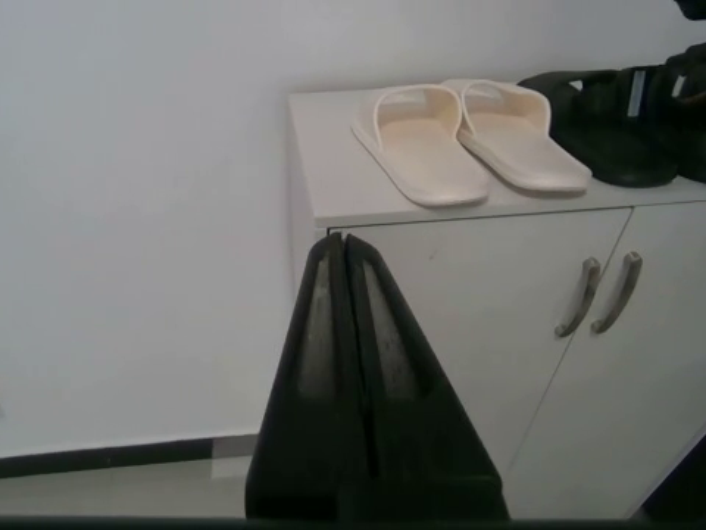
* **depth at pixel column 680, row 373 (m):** 0.638
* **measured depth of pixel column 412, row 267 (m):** 0.436
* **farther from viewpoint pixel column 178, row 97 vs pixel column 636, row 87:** pixel column 178, row 97
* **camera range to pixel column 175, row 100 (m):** 0.613
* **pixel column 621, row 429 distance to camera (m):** 0.703
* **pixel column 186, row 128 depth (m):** 0.635
